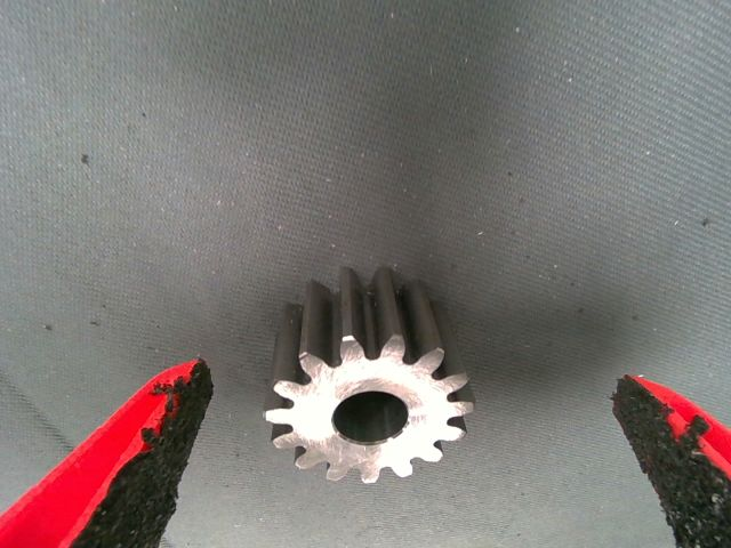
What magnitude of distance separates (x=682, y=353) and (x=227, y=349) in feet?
0.393

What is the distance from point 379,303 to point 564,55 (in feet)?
0.187

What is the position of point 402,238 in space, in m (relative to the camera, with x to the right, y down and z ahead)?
(0.006, -0.009, 0.095)

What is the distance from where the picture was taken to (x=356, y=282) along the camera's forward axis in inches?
3.83

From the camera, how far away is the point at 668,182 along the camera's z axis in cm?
9.3

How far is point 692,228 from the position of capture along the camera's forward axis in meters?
0.099

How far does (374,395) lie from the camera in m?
0.095

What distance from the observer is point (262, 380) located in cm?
11.4

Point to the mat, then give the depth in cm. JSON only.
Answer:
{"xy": [366, 137], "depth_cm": 8.4}

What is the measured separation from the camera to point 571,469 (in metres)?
0.143

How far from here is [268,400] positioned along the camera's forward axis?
0.285 feet

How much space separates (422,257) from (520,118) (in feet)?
0.112

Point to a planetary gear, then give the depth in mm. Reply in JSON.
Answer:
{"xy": [368, 389], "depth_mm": 83}

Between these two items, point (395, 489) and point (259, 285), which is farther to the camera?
point (395, 489)

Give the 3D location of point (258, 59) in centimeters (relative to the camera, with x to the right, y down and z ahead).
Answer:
(-2.0, -3.7, 7.5)

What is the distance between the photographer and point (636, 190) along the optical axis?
93 mm

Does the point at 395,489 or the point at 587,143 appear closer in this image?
the point at 587,143

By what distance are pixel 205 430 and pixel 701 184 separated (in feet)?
0.443

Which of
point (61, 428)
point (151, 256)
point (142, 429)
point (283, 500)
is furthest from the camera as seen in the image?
point (283, 500)
